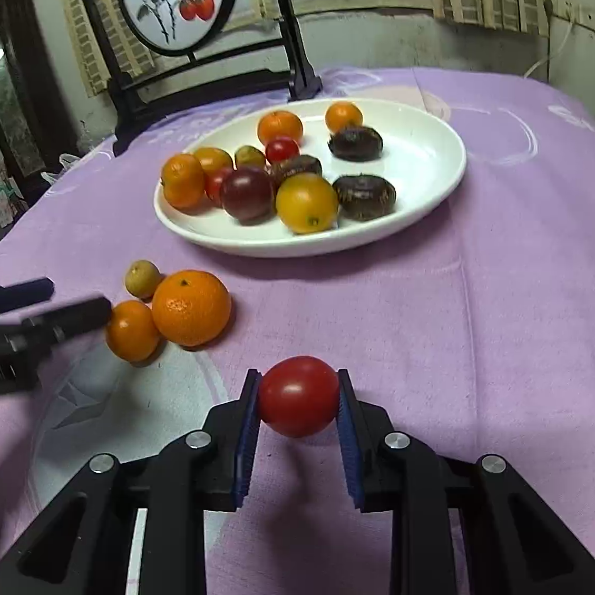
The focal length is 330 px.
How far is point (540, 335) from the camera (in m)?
0.132
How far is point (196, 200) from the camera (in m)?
0.238
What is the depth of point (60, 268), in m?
0.271
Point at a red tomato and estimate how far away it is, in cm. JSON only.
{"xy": [298, 394], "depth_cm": 10.4}
